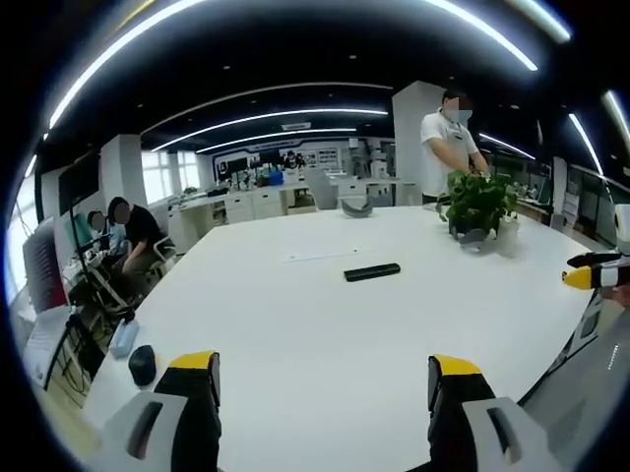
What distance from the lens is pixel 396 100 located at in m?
2.644

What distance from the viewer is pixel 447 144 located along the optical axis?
109.5 cm

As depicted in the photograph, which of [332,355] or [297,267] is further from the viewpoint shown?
[297,267]

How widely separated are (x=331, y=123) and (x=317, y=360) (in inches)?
217.12

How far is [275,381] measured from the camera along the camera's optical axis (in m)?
0.259

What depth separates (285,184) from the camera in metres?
2.894

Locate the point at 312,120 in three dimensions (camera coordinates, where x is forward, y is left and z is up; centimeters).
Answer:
(438.9, 31.0, 323.5)

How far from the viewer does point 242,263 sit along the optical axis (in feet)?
2.120

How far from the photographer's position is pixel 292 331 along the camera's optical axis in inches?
14.14

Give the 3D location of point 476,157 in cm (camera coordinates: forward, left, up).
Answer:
(112.9, -113.7, 70.2)

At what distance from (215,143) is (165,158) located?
1.463m

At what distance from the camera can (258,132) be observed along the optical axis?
455.3 centimetres

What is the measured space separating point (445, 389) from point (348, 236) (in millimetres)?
744

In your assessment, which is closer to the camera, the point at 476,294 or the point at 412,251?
the point at 476,294

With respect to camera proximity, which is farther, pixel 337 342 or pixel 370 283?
pixel 370 283

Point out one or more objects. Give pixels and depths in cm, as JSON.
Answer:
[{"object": "big white bench", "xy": [325, 344], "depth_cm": 32.6}, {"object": "black remote control", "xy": [372, 271], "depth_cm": 52.8}]

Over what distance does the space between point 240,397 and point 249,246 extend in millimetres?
630

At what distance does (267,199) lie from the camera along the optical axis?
2.592 m
